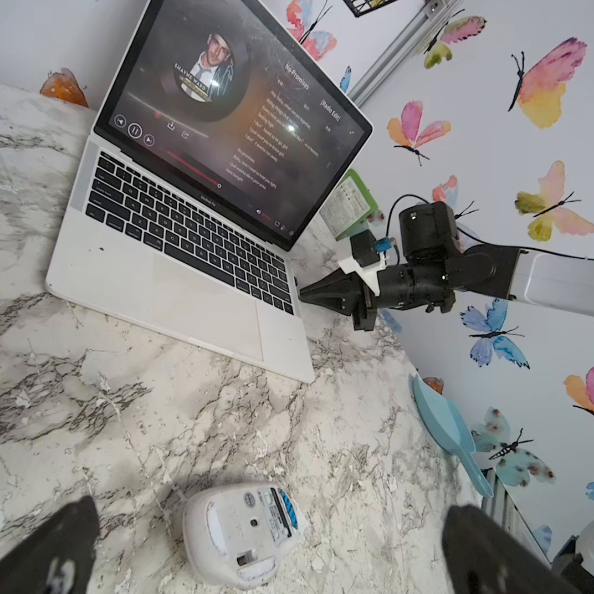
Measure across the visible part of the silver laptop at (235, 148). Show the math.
Actual size ≈ 33.7 cm
Edge pixels: (175, 337), (276, 21)
Size in pixels = sqrt((276 - 175)^2 + (337 - 21)^2) = 332 px
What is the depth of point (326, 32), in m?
0.579
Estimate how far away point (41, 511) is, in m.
0.220
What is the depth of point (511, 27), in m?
0.613
